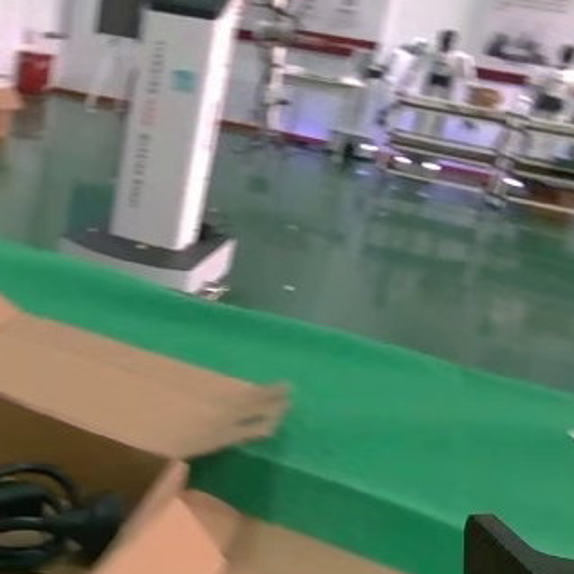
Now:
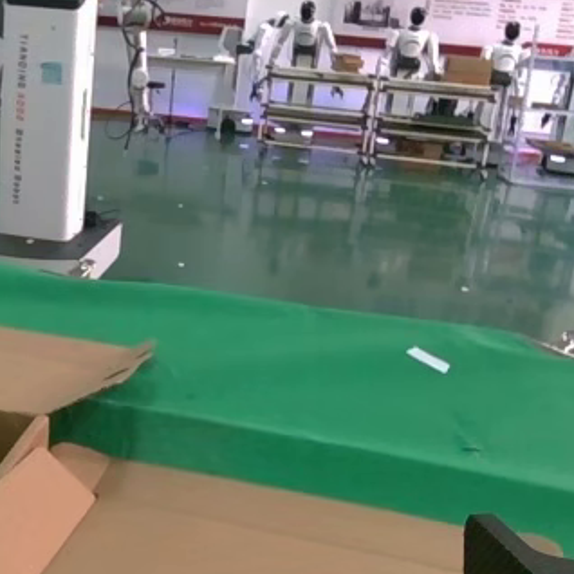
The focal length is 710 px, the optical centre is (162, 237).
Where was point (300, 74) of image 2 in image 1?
[432, 105]
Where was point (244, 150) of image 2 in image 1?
[362, 177]
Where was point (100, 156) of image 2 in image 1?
[219, 168]
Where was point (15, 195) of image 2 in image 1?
[132, 199]
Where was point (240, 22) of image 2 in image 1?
[373, 45]
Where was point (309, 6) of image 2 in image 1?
[450, 35]
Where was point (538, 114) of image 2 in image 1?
out of view
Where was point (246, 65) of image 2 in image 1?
[374, 90]
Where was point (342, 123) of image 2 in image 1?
[471, 160]
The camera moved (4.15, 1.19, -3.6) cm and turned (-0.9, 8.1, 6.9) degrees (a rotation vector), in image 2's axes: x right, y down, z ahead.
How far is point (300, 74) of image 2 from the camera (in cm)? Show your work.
Same point in image 1: (432, 105)
Lens distortion: small
With the camera's turn undone = (432, 105) rotated by (0.9, -8.1, -6.9) degrees = (306, 75)
Parallax in x = 306 - 300 = 6 px, too small to triangulate
Depth ≈ 580.4 cm
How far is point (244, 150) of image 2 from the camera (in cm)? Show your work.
Same point in image 1: (362, 177)
Lens distortion: small
With the camera's turn undone = (362, 177) rotated by (0.9, -8.1, -6.9) degrees = (249, 151)
Parallax in x = 249 - 244 = 5 px, too small to triangulate
Depth ≈ 595.4 cm
